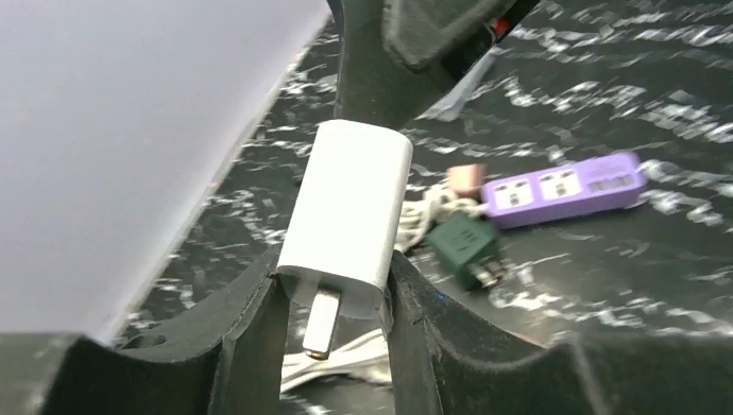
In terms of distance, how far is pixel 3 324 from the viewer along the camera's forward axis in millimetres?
562

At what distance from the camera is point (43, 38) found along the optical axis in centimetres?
54.2

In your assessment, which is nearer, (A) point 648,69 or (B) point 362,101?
(B) point 362,101

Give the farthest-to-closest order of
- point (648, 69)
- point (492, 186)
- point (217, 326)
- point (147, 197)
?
point (147, 197) > point (648, 69) > point (492, 186) > point (217, 326)

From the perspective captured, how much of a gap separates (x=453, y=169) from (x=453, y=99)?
4.84 inches

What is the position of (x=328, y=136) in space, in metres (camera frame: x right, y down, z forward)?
(-0.010, -0.018, 0.118)

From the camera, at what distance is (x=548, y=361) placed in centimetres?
4.0

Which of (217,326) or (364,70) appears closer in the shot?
(217,326)

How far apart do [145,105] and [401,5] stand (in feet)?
2.14

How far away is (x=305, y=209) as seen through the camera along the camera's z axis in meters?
0.11

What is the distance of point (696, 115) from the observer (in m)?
0.54

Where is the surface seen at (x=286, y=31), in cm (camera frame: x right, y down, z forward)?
(-15.7, -34.3, 88.1)

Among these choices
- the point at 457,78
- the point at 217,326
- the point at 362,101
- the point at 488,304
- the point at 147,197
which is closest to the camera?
the point at 217,326

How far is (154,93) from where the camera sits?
0.68 metres

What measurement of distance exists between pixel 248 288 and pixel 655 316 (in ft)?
1.50

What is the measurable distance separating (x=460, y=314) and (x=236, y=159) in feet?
2.44

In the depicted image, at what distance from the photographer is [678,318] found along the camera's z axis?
432 millimetres

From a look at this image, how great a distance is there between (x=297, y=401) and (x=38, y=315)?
38.4 cm

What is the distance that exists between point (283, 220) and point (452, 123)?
28.1cm

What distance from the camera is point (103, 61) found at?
1.996 feet

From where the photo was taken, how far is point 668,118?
54.7 centimetres

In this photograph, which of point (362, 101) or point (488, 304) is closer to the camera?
point (362, 101)

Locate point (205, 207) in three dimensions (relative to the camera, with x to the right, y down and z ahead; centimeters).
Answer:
(-26.7, 0.0, 74.9)
